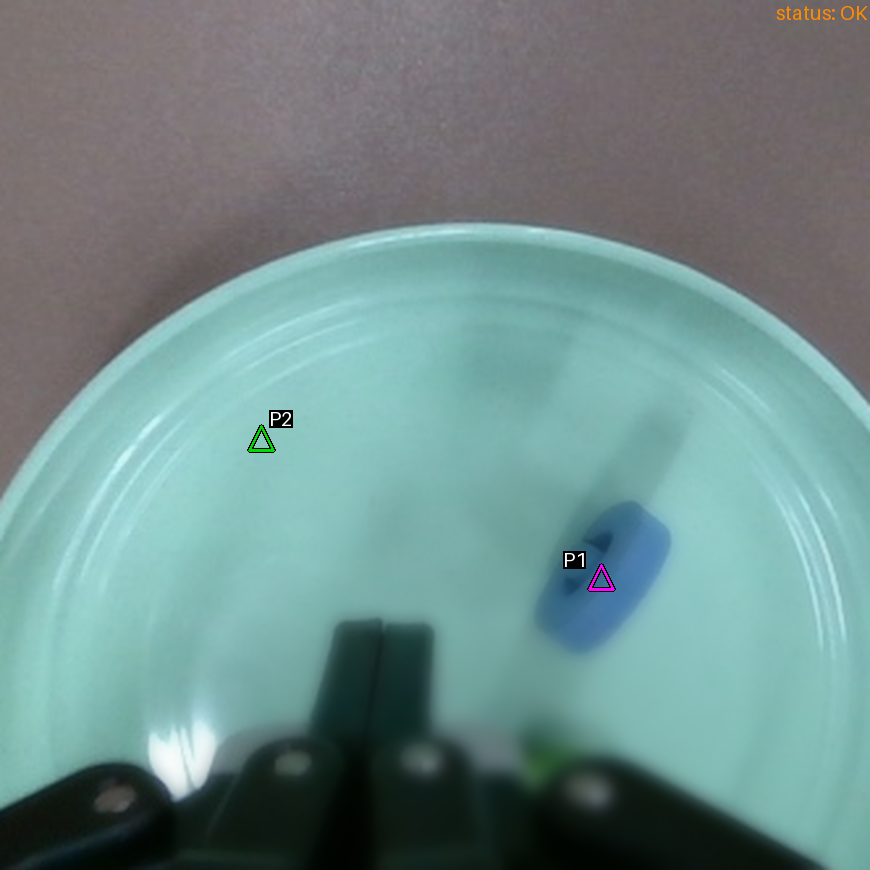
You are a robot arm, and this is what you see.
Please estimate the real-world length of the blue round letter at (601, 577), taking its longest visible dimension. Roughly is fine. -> At full length, the blue round letter at (601, 577) measures close to 3cm.
